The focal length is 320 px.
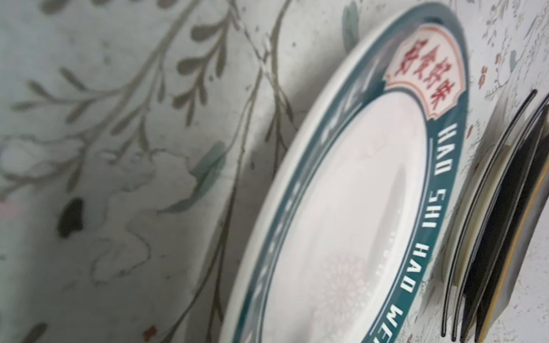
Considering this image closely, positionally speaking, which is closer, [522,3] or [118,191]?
[118,191]

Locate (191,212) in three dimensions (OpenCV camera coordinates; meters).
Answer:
(-0.021, 0.010, 0.081)

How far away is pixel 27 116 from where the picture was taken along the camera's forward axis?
54mm

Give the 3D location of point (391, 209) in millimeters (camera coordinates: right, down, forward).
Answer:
(59, 18, 156)

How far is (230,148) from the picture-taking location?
0.277 ft

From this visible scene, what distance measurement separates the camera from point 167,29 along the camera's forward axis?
0.219 feet

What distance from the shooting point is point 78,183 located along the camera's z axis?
6.2 centimetres

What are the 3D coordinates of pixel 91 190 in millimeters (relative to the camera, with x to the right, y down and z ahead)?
(-36, 4, 64)

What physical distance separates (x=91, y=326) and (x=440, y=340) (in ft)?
1.75

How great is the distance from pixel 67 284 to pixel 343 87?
70mm

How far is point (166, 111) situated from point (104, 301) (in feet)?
0.14

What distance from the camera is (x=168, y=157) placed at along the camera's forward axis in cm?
7.3

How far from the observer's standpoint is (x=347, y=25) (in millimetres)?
106

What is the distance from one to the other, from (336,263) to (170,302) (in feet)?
0.23

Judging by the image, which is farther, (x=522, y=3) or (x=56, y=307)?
(x=522, y=3)

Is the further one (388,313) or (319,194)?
(388,313)

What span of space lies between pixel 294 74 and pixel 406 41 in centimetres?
3.6

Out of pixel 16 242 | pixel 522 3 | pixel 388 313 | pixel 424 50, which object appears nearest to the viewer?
pixel 16 242

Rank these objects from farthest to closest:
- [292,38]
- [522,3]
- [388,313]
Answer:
[522,3] → [388,313] → [292,38]

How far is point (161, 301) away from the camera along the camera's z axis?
81mm

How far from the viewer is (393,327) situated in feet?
0.62

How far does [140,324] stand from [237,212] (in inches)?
1.42

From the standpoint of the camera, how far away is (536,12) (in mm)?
305
